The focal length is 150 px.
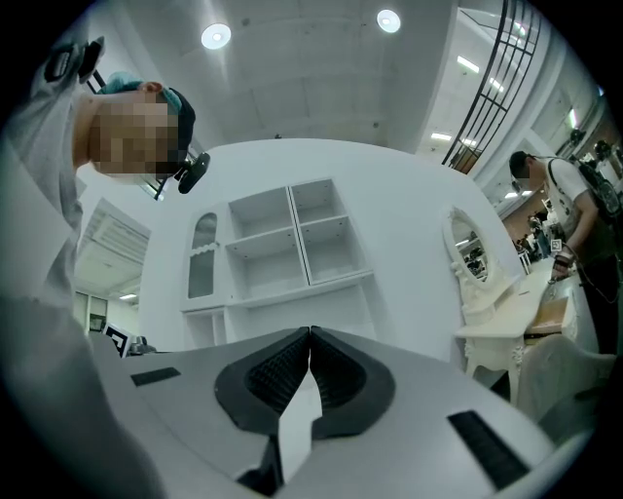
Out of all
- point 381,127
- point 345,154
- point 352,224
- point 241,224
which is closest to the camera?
point 352,224

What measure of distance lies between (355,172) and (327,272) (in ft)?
3.118

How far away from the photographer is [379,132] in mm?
3732

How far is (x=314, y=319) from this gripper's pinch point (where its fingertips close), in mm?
761

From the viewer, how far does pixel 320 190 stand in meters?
0.923

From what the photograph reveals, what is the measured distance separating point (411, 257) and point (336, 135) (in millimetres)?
4854

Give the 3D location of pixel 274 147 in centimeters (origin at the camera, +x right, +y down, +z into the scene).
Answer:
(-43.5, -126.6, 150.0)

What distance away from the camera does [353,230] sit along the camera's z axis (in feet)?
2.331

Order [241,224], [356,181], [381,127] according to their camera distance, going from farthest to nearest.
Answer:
[381,127], [356,181], [241,224]

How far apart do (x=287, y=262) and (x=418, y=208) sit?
1102mm

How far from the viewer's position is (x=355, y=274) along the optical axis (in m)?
0.622

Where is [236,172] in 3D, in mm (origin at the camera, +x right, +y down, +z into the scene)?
(-811, -882, 1360)

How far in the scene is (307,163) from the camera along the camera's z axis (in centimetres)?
130.1

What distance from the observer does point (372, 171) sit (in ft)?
3.947

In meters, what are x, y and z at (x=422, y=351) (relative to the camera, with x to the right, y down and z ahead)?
(0.641, 0.560, 0.635)

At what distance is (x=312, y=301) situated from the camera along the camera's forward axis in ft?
2.737

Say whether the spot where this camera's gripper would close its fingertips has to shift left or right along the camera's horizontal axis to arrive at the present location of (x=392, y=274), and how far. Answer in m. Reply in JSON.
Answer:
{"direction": "right", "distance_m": 0.504}

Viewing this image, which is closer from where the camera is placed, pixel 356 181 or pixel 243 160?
pixel 356 181

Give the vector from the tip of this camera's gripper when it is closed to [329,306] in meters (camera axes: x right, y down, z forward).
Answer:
(0.110, 0.248, 0.711)

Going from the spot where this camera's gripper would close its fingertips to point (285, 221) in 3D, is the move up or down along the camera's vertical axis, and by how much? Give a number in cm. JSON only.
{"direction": "up", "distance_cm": 28.2}

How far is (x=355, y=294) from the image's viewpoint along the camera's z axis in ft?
2.718

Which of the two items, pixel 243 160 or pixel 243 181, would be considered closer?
pixel 243 181

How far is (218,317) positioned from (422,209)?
1.694 m

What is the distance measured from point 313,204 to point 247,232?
0.519m

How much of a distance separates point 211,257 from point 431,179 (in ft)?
6.392

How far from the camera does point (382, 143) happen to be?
4.106 metres
